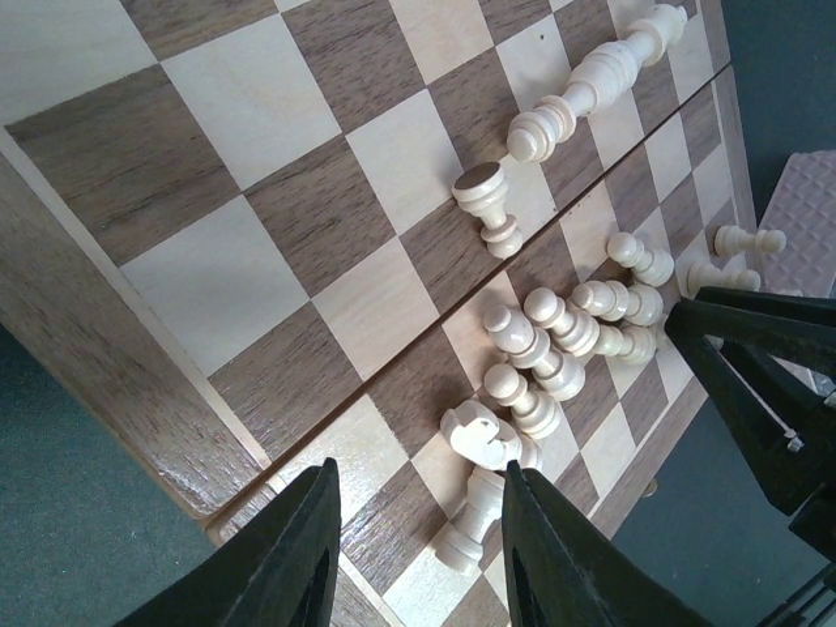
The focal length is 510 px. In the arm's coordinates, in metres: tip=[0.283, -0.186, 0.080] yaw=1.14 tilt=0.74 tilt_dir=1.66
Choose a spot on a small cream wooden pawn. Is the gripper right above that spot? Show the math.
Small cream wooden pawn: at (480, 190)
Going straight down, the gripper lands at: (313, 428)
Error right in the picture ≈ 0.044 m
Error up in the picture ≈ 0.063 m
Picture right, in the arm's axes = (cos(yaw), sin(yaw)) = (cos(1.14), sin(1.14)) = (0.418, 0.909)
Picture up, in the arm's axes = (-sin(yaw), cos(yaw)) = (-0.909, 0.418)
Move = error right · picture right + error up · picture up = 0.044 · (0.418, 0.909) + 0.063 · (-0.909, 0.418) = (-0.039, 0.066) m
New position = tip + move = (0.283, -0.186) + (-0.039, 0.066) = (0.244, -0.120) m
Distance to move = √((-0.039)² + 0.066²) = 0.077 m
Lined up (within 0.02 m)? 0.077 ≥ 0.02, so no
